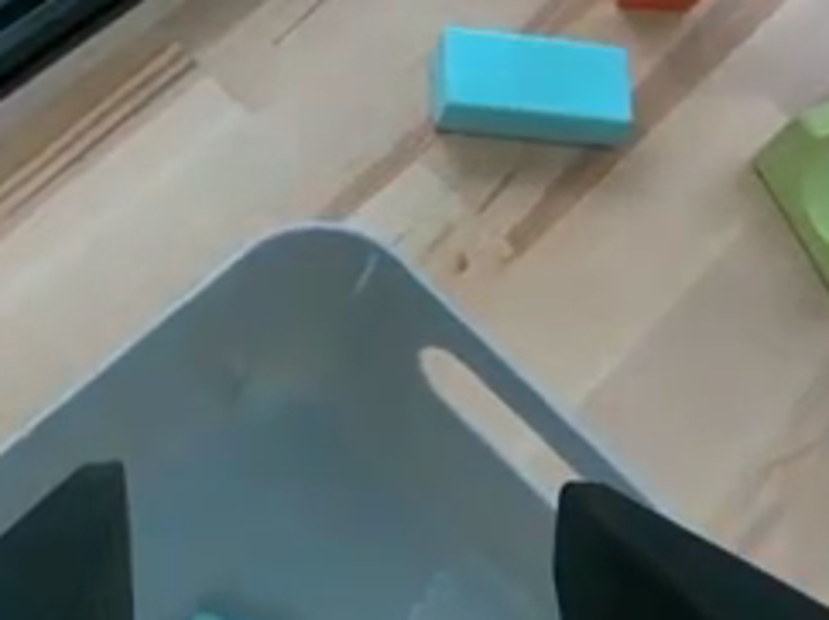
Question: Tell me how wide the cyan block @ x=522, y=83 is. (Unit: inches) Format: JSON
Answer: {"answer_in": 1.3}

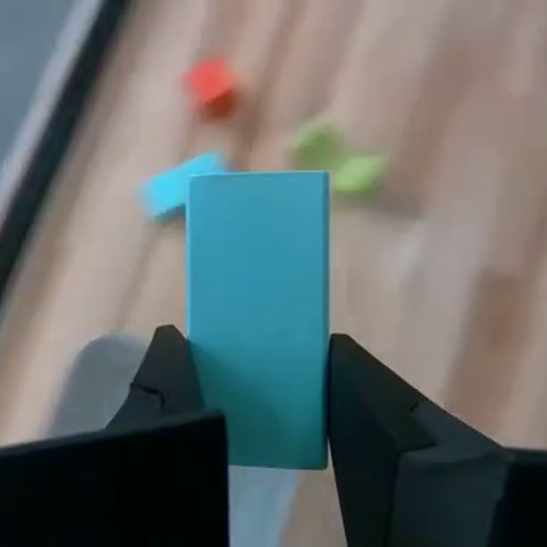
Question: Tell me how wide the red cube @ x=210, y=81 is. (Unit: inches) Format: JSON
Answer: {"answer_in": 1.3}

